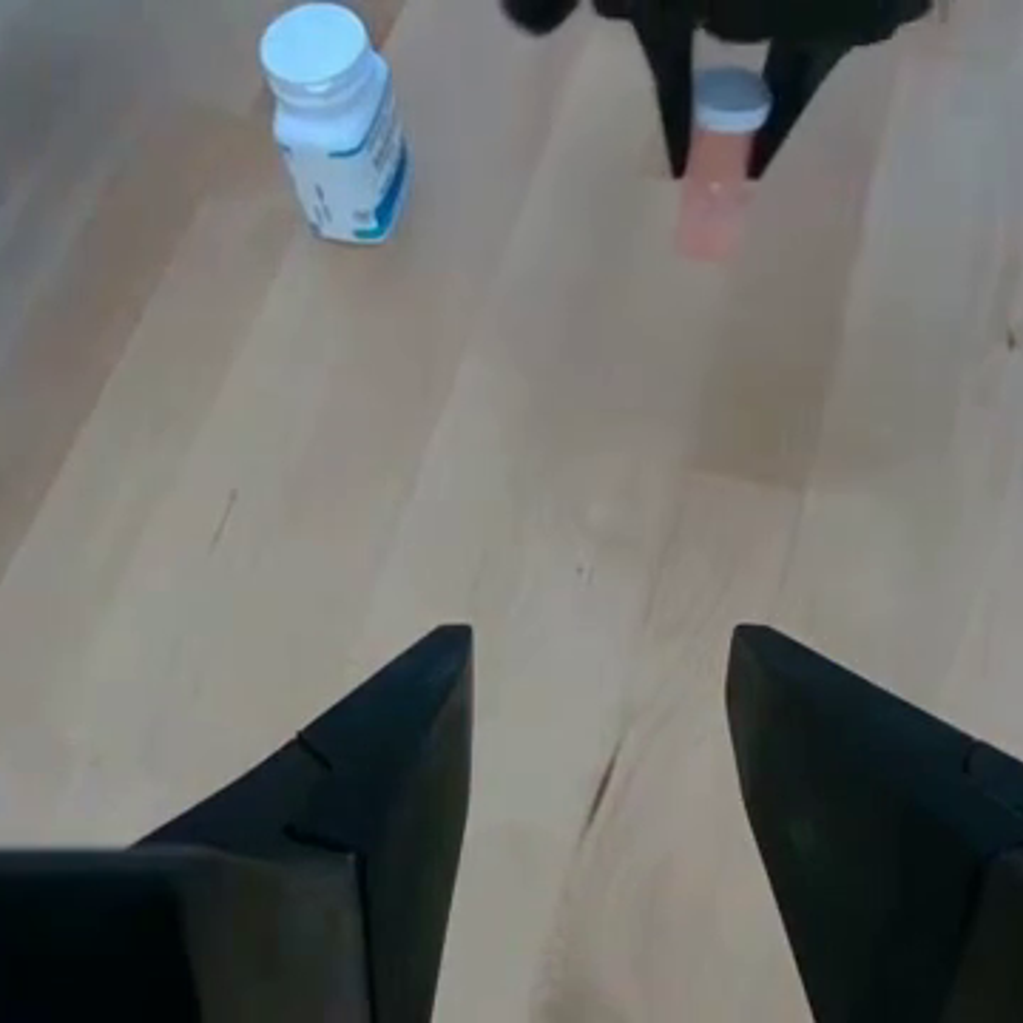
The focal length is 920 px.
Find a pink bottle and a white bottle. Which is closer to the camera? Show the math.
Pink bottle: pixel (728, 86), depth ≈ 29.1 cm
White bottle: pixel (339, 132), depth ≈ 34.1 cm
Compare the depths: 29.1 < 34.1
Answer: pink bottle
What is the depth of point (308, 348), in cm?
38.0
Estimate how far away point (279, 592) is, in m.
0.342
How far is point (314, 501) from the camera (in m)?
0.355
